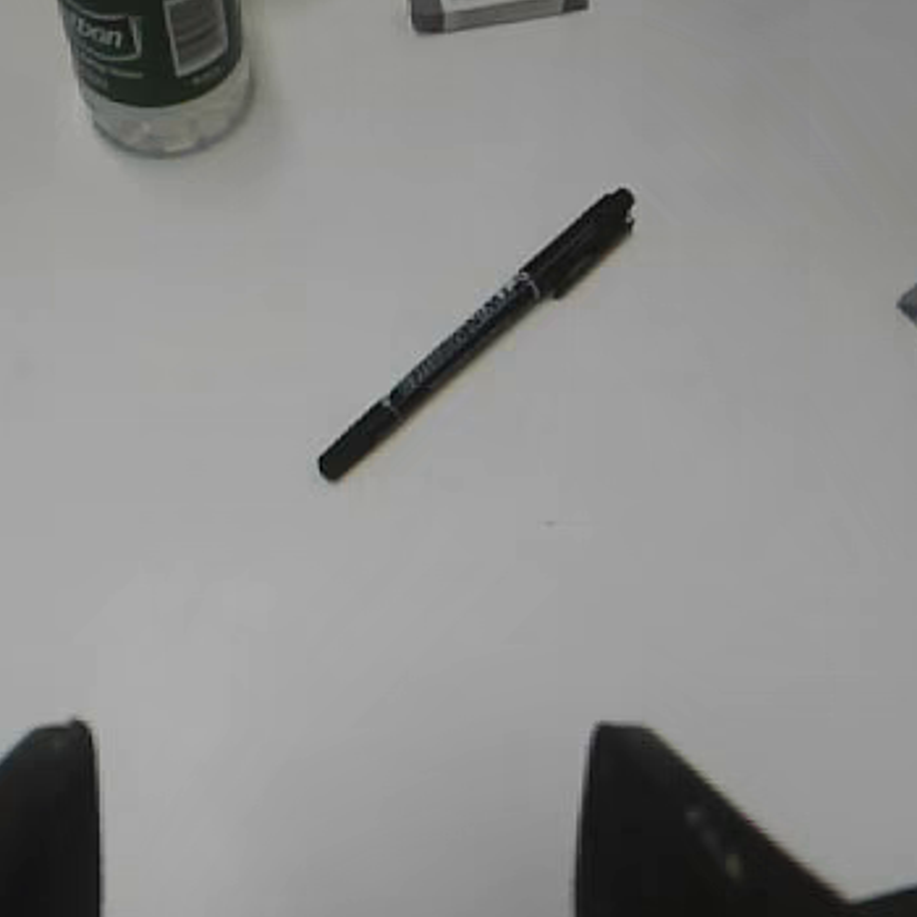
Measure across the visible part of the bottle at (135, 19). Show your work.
Actual span ≈ 5.6 cm
Endpoints: (63, 28), (242, 7)
Apparent span = √((242 − 63)² + (28 − 7)²) = 180 px
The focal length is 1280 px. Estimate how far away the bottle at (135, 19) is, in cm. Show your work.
Distance = focal length × actual span / apparent span = 1280 × 5.6 / 180 = 39.8 cm
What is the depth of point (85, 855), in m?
0.113
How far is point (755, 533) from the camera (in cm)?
36.4
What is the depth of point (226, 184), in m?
0.432
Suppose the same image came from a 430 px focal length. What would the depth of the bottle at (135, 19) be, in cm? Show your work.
Distance = focal length × actual span / apparent span = 430 × 5.6 / 180 = 13.4 cm
